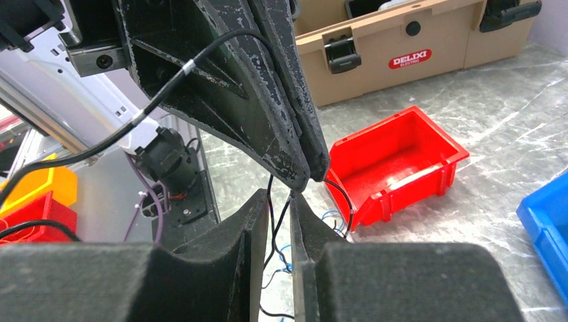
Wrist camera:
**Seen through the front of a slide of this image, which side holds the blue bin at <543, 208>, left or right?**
Right.

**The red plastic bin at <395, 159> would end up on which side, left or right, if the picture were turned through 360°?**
Right.

